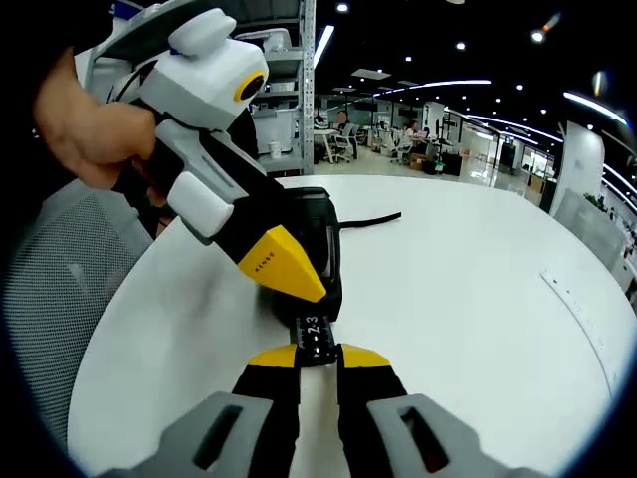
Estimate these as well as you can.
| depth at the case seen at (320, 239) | 0.12 m |
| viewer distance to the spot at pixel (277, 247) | 0.11 m |
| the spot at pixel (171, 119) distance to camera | 0.08 m |
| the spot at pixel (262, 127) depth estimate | 0.97 m |
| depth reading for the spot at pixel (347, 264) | 0.21 m |
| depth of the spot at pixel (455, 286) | 0.18 m |
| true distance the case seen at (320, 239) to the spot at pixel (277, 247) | 0.03 m |
